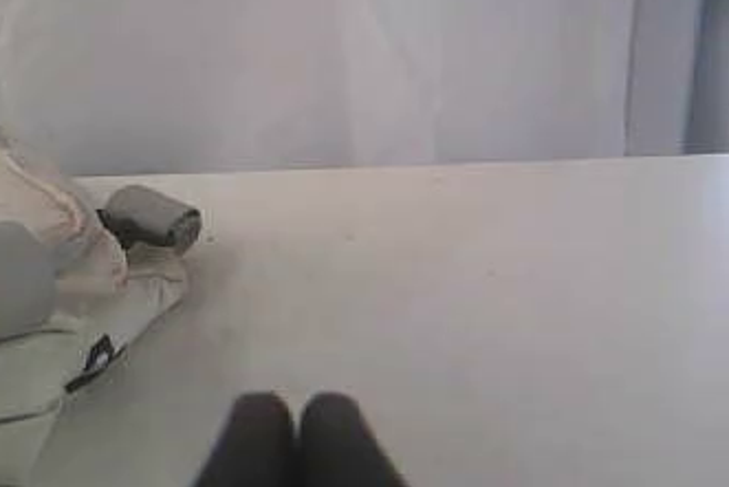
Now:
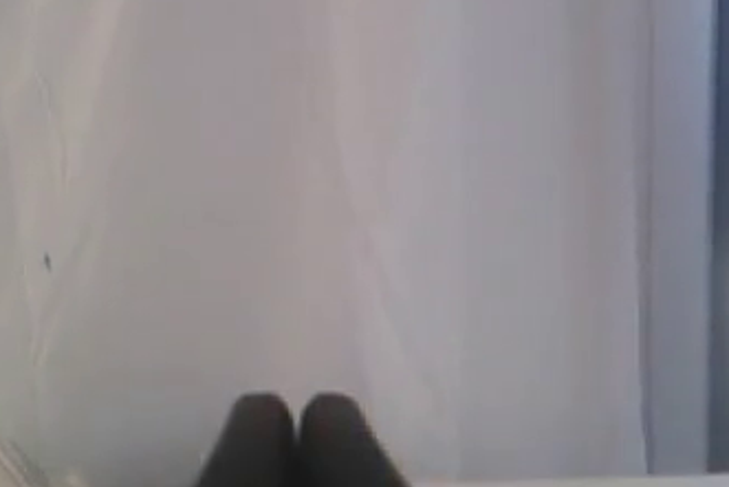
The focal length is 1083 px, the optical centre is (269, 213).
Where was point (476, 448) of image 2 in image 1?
[452, 146]
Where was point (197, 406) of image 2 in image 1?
[166, 100]
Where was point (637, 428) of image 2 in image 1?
[617, 127]
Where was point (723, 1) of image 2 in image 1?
out of view
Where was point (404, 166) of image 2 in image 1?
out of view
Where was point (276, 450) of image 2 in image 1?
on the gripper
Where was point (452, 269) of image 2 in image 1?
out of view
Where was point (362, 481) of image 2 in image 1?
on the gripper
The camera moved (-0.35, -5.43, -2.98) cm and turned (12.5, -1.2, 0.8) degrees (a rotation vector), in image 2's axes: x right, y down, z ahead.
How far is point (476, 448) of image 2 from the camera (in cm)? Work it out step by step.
Same point in image 1: (452, 146)
Lens distortion: small
With the camera's turn undone = (452, 146) rotated by (-12.5, 1.2, -0.8) degrees = (478, 381)
Shift in y = 381 − 448 = -67 px
Pixels from centre = 381 − 213 = 168 px
Depth = (focal length × move down − pixels from centre × move ahead) ÷ shift = (1083 × (-5.43) − 168 × (-2.98)) ÷ (-67) = (-5880.69 − (-500.64)) ÷ (-67) = -5380.05 ÷ (-67) = 80.3 cm
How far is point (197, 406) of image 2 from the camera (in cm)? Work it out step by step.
Same point in image 1: (166, 100)
Lens distortion: small
With the camera's turn undone = (166, 100) rotated by (-12.5, 1.2, -0.8) degrees = (189, 339)
Shift in y = 339 − 406 = -67 px
Pixels from centre = 339 − 213 = 126 px
Depth = (focal length × move down − pixels from centre × move ahead) ÷ shift = (1083 × (-5.43) − 126 × (-2.98)) ÷ (-67) = (-5880.69 − (-375.48)) ÷ (-67) = -5505.21 ÷ (-67) = 82.2 cm
